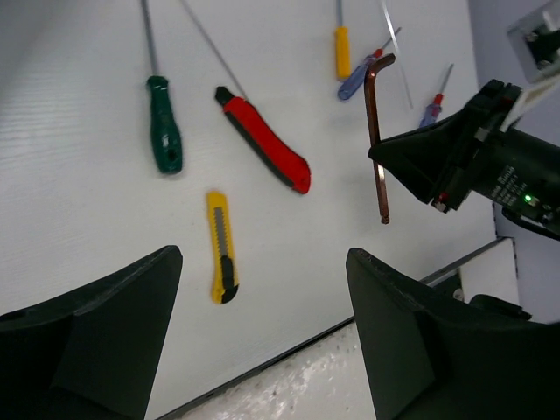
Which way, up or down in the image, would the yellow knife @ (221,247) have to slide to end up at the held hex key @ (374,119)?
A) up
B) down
A
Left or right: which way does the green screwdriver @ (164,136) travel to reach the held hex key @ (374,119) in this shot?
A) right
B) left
A
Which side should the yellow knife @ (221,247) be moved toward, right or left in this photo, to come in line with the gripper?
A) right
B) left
A
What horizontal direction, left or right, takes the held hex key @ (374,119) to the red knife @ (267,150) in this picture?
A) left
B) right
A
